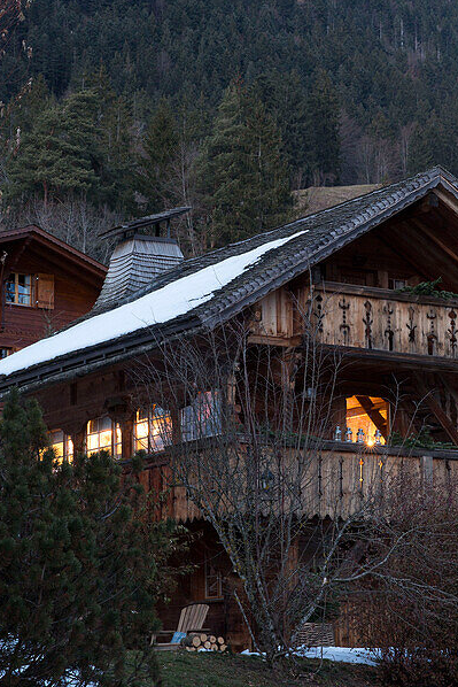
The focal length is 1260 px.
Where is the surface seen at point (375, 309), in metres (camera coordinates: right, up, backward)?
(2.55, 0.59, -21.73)

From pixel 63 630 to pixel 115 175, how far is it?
58810mm

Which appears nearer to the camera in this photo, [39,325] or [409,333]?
[409,333]

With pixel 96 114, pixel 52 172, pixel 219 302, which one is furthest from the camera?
pixel 96 114

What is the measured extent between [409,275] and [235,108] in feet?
173

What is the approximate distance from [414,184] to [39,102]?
168 ft

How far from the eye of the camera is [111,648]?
30.0 feet

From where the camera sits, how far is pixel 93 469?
33.3 feet

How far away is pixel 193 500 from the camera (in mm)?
15572

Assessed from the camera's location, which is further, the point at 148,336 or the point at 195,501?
the point at 148,336

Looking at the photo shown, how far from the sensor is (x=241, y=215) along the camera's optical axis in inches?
2472

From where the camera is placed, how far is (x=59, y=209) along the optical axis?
2430 inches

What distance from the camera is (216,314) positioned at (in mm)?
18617

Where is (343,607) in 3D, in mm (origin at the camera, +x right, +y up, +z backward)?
(1551, -3556, -16982)

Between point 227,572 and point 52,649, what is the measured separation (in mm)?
11513

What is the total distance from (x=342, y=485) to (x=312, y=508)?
2044 mm

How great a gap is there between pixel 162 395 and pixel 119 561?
25.7 feet

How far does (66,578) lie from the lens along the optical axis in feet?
29.0

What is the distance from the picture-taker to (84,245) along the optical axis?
59031 mm

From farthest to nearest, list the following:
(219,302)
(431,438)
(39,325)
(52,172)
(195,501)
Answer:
(52,172) > (39,325) > (431,438) > (219,302) > (195,501)

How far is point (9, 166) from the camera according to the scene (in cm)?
6361

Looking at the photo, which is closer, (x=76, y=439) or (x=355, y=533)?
(x=355, y=533)

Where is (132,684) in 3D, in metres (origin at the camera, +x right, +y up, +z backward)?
(-0.71, -2.53, -9.42)
